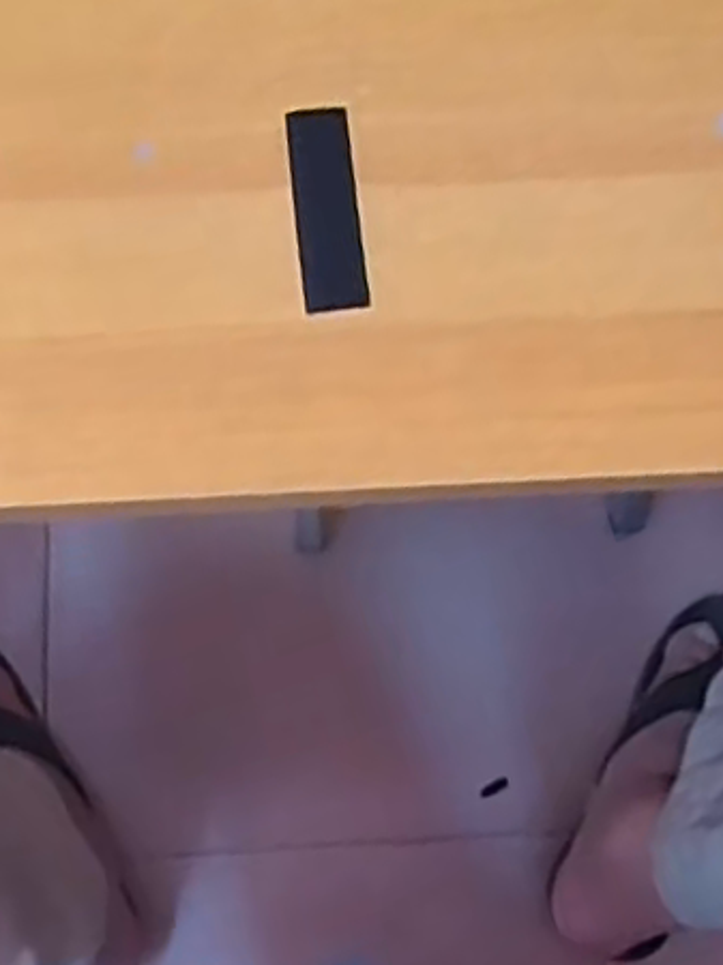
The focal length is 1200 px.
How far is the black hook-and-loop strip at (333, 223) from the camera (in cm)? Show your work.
Opposite edges: (312, 109), (338, 311)
Physical span ≈ 6.2 cm
Apparent span = √((338 − 312)² + (311 − 109)²) = 204 px
Distance from the camera = focal length × physical span ÷ apparent span = 1200 × 6.2 ÷ 204 = 36.5 cm
